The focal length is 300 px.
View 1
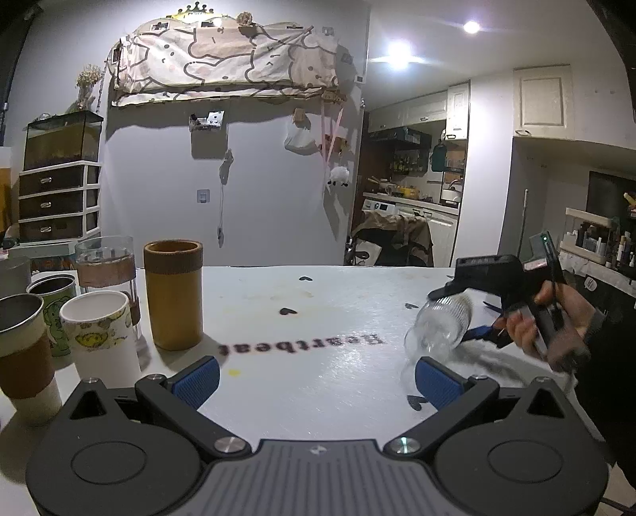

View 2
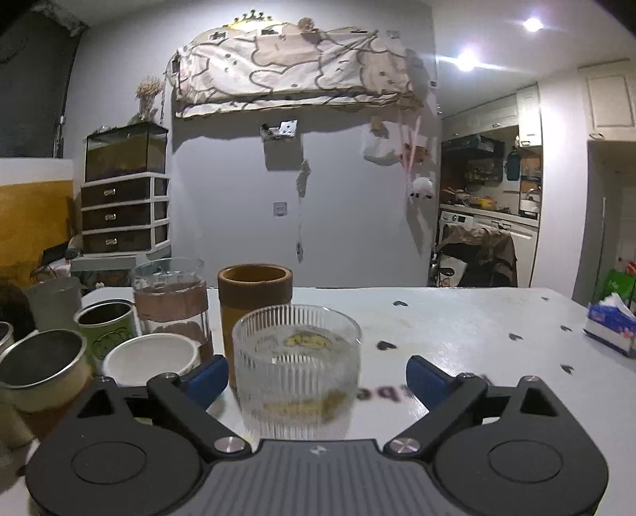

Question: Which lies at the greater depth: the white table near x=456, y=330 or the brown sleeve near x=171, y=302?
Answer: The white table

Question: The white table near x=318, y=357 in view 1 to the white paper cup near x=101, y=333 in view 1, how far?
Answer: 0.247 m

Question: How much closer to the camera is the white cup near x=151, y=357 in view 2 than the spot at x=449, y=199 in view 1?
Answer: 2.006 m

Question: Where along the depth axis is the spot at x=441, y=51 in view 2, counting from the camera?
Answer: 1.375 m

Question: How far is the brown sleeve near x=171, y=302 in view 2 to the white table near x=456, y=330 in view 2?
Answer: 0.416 m

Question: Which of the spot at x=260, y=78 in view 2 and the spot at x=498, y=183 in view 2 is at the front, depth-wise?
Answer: The spot at x=260, y=78 in view 2

